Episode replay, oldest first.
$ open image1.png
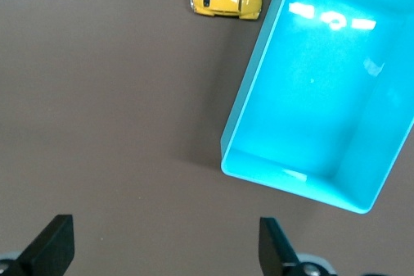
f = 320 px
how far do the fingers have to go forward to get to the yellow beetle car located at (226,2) The yellow beetle car located at (226,2) is 32.4 cm ahead.
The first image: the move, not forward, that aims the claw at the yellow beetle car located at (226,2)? About 6.7 cm to the right and 18.0 cm up.
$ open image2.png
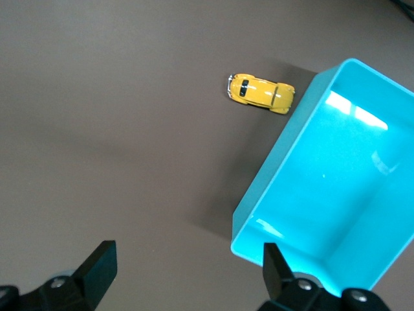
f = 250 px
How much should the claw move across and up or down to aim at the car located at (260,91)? Go 9.4 cm to the right and 13.4 cm up.
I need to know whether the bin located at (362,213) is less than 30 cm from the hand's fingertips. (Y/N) N
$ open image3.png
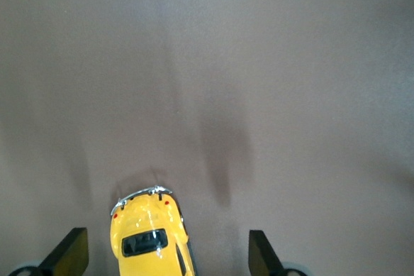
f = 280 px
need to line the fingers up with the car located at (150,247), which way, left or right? Looks like left.
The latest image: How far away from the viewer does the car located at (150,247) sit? I'd estimate 14.9 cm.
